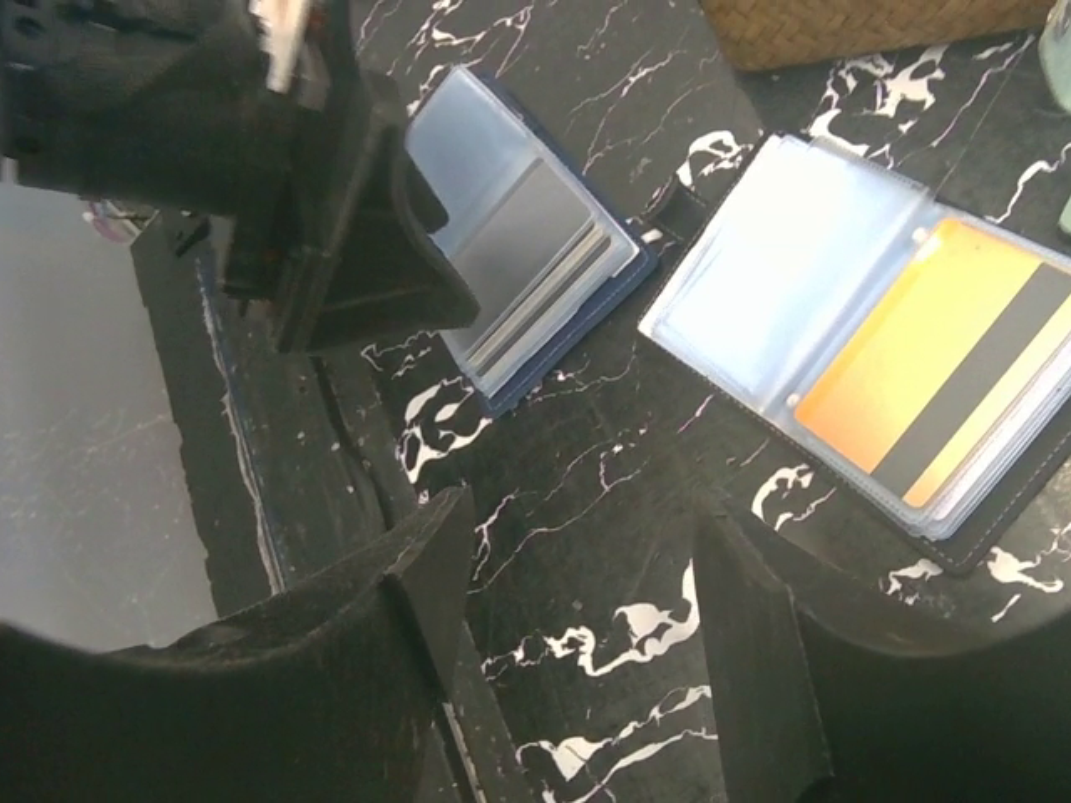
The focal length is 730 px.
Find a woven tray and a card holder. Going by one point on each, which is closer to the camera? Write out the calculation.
Woven tray: pixel (827, 34), depth ≈ 26.7 cm
Card holder: pixel (911, 335), depth ≈ 24.3 cm
Compare the depths: 24.3 < 26.7
Closer: card holder
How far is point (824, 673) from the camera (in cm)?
6.3
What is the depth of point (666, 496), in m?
0.29
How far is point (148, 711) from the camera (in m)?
0.04
